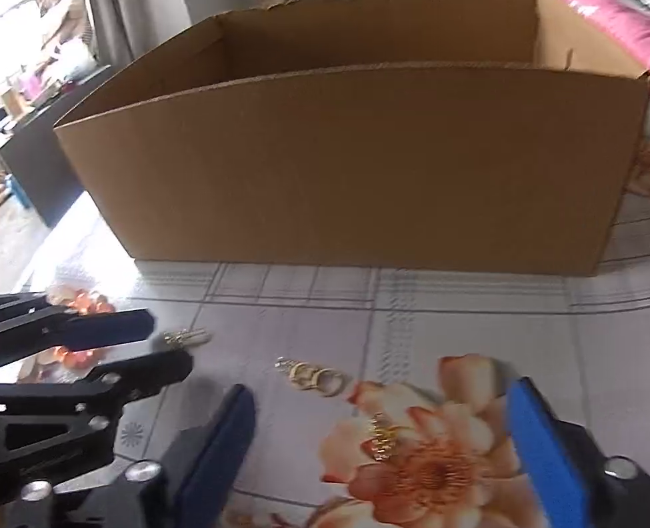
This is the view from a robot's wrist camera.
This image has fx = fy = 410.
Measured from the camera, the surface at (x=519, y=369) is 16 cm away.
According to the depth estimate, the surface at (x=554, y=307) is 18 cm from the camera.
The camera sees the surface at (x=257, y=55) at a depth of 35 cm.
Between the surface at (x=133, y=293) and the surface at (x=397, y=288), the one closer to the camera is the surface at (x=397, y=288).
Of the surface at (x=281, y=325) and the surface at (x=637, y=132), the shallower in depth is the surface at (x=637, y=132).
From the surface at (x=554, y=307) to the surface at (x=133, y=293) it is 25 cm.
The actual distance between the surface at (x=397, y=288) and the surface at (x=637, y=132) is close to 14 cm.
